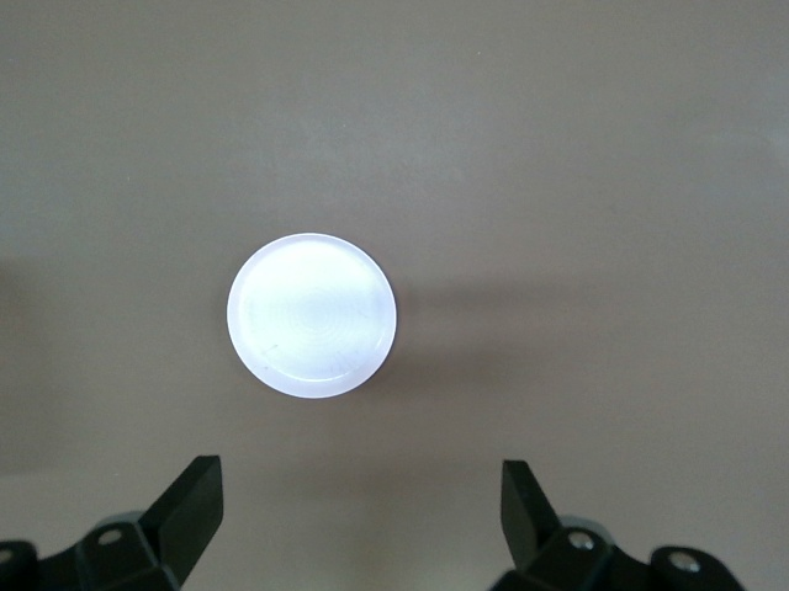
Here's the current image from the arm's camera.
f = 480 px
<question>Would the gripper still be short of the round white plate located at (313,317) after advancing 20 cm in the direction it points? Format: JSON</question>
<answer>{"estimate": true}</answer>
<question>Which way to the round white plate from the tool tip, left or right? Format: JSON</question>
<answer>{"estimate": "left"}</answer>
